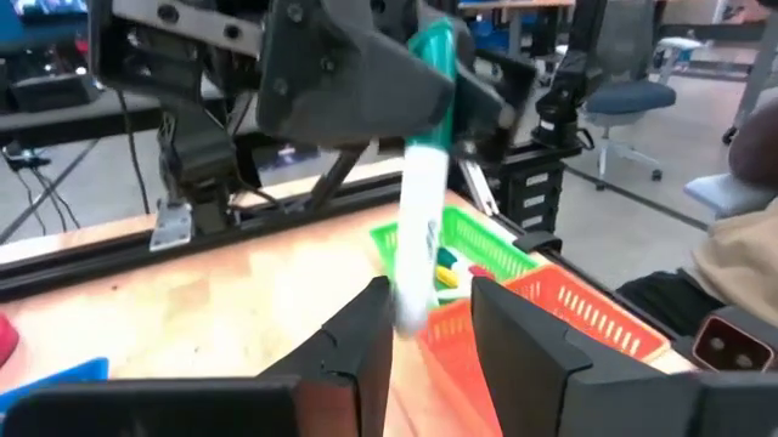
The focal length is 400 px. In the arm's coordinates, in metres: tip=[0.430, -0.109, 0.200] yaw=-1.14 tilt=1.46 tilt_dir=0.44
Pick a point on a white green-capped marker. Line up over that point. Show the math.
White green-capped marker: at (423, 219)
Spot straight below the gripper: (428, 291)
Gap right in the image ~ 0.000 m
Gap up in the image ~ 0.005 m
Image right, in the arm's axes = (cos(yaw), sin(yaw)) = (cos(-1.14), sin(-1.14)) = (0.418, -0.909)
Image up, in the arm's axes = (-sin(yaw), cos(yaw)) = (0.909, 0.418)
Move = gap right * image right + gap up * image up = 0.000 * (0.418, -0.909) + 0.005 * (0.909, 0.418) = (0.005, 0.002) m
Goal = tip + move = (0.430, -0.109) + (0.005, 0.002) = (0.435, -0.107) m
Distance to move = sqrt(0.005**2 + 0.002**2) = 0.005 m
Lined up before the move (within 0.02 m)? 0.005 < 0.02, so yes
